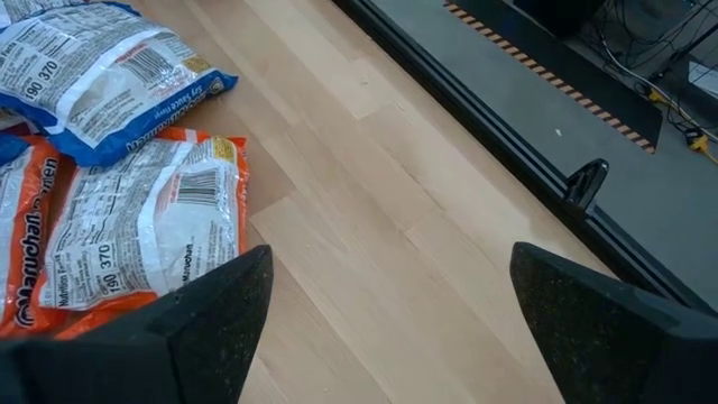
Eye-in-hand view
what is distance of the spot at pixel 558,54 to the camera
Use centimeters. 223.2 cm
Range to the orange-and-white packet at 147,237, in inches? 7.5 in
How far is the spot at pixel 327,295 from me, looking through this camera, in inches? 10.0 in
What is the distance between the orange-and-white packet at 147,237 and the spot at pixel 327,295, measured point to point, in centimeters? 12.0 cm
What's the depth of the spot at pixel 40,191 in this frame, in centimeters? 21.3 cm
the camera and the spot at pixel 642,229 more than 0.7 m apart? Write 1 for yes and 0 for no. 1
